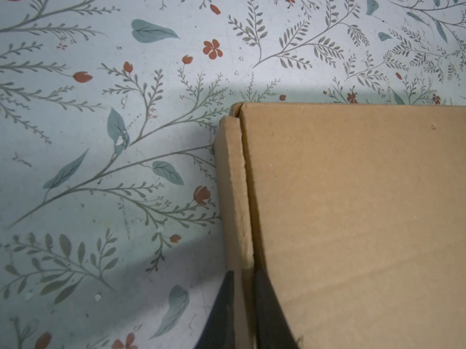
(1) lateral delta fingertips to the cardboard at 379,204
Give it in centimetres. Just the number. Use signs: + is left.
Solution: -8.4
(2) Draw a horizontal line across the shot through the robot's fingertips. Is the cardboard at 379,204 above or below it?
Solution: above
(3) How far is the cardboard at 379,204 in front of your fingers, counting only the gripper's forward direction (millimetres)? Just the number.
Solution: 42
